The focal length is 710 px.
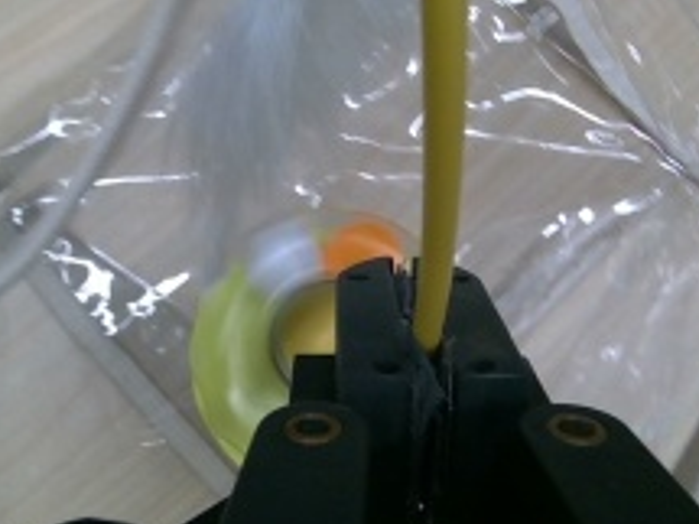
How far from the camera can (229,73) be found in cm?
30.4

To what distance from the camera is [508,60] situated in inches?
12.29

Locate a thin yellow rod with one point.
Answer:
(443,89)

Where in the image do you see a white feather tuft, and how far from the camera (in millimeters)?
[245, 73], 304 millimeters

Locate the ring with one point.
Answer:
(232, 359)

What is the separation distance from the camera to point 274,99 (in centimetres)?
30.4

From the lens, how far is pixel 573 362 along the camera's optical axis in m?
0.30

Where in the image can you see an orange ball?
(362,242)

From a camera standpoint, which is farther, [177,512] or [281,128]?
[281,128]

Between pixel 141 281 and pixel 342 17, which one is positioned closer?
pixel 141 281

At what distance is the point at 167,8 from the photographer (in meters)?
0.31

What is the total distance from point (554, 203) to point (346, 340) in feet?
0.76

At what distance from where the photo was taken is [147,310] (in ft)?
0.94

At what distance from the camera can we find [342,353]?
0.09 meters

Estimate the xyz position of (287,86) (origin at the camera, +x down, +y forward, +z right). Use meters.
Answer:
(-0.075, 0.305, -0.027)

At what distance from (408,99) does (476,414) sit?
242 millimetres

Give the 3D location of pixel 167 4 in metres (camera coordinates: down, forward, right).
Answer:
(-0.111, 0.306, -0.079)

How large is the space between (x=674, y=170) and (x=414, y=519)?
0.27m

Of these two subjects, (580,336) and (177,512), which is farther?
(580,336)

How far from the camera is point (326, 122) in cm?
30.5

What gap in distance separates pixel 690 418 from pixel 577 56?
0.536ft
